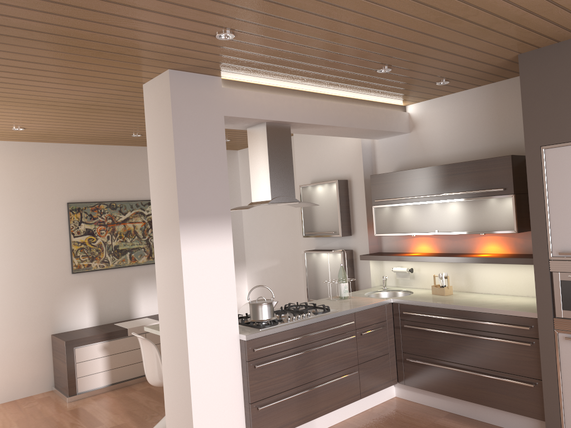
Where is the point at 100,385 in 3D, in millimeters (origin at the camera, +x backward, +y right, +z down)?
(-5159, -1934, 1789)

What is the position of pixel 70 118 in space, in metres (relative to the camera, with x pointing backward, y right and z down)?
(-4.39, -1.91, -0.84)

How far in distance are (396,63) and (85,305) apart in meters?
4.30

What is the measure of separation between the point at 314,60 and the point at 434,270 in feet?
8.05

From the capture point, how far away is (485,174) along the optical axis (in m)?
3.93

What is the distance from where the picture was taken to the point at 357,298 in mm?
4508

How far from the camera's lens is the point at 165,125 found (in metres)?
3.26

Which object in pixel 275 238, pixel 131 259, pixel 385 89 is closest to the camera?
pixel 385 89

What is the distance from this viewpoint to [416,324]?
4207 millimetres

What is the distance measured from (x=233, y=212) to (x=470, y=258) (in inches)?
145

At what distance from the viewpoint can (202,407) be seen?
322 cm

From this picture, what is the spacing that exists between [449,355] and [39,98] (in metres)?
3.73

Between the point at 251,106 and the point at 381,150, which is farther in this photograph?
the point at 381,150

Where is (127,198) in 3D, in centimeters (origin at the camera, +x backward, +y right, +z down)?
(-600, -192, -19)

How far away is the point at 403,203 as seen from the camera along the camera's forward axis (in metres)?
4.54

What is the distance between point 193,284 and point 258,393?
904 millimetres

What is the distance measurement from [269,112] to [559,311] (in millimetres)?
2438

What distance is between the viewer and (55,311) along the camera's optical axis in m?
5.42

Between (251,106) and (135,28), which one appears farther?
(251,106)

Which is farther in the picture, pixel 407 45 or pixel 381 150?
pixel 381 150

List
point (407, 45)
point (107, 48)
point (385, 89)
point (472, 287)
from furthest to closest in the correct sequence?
point (472, 287) → point (385, 89) → point (407, 45) → point (107, 48)

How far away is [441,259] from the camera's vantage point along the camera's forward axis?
4.29m

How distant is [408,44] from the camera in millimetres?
3046
